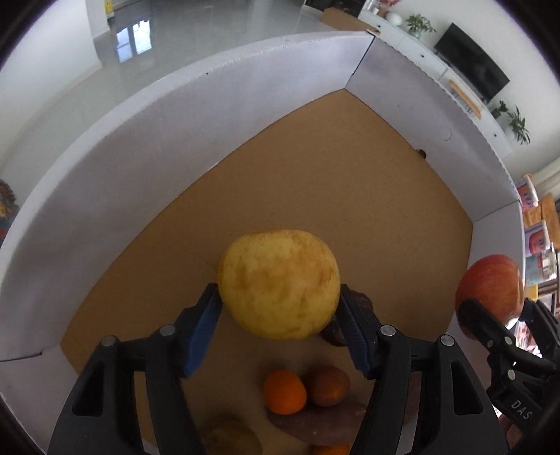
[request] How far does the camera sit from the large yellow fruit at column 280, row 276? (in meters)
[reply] 0.081 m
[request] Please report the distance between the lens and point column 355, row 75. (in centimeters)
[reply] 21.3 cm
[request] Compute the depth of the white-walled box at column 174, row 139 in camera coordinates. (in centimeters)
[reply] 9.5 cm
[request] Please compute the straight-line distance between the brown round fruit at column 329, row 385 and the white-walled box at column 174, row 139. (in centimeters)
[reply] 17.5 cm
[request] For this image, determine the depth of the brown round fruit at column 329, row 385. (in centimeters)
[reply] 11.5 cm
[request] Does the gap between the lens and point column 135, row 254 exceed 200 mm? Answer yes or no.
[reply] No
